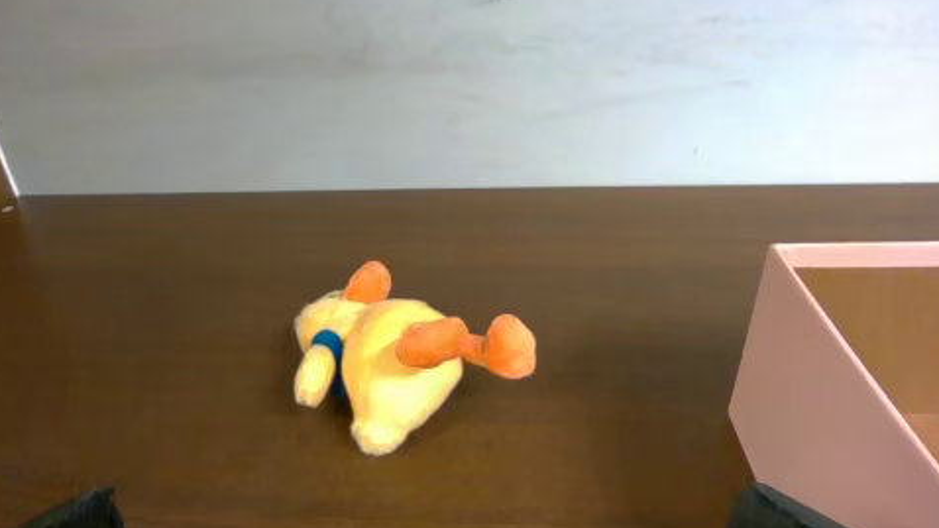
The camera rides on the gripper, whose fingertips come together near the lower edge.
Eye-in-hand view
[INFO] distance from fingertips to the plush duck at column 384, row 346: 22 centimeters
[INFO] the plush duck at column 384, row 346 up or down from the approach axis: down
